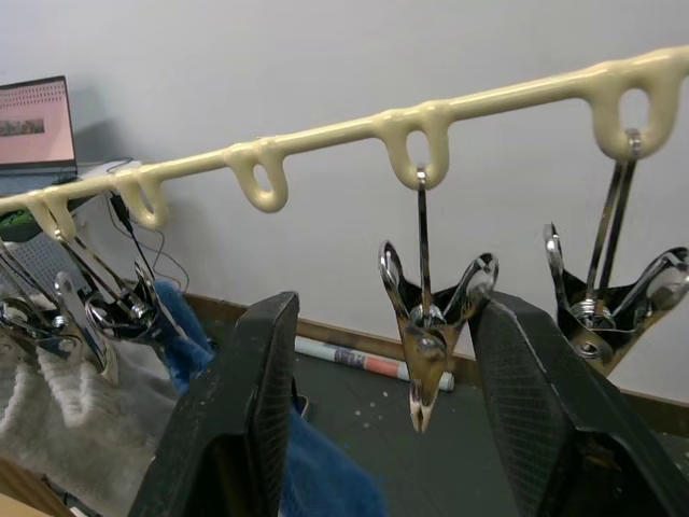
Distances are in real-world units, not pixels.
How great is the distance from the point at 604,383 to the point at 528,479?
0.069ft

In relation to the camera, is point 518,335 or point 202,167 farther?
point 202,167

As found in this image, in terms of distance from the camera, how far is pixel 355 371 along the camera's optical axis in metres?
1.160

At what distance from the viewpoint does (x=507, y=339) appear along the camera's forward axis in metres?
0.081

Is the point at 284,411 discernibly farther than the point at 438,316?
No

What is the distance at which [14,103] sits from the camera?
1021 mm

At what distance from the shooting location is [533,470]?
0.226 ft

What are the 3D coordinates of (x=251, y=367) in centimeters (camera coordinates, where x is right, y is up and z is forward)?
(-1.5, -1.8, 6.9)

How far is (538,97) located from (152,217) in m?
0.100

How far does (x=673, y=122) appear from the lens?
81 millimetres

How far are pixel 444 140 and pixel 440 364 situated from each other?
5.7 centimetres

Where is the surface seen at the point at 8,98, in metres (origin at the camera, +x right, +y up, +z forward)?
(-0.835, 0.387, 1.027)

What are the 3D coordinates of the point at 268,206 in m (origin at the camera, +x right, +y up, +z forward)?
(-0.020, 0.013, 0.112)

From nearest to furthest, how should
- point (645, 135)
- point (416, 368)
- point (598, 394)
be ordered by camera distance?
1. point (598, 394)
2. point (645, 135)
3. point (416, 368)

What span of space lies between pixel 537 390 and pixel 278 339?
4.5 cm

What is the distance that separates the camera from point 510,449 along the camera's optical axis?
0.077 m

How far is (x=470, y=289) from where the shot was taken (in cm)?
9.4

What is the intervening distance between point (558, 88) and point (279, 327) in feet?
0.231

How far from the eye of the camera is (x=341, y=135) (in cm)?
9.6

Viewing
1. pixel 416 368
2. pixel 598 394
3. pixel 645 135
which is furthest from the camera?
pixel 416 368

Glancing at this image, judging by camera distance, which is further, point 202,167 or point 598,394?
point 202,167

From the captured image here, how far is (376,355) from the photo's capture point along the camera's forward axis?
3.789 ft

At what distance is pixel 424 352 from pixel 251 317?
1.92 inches
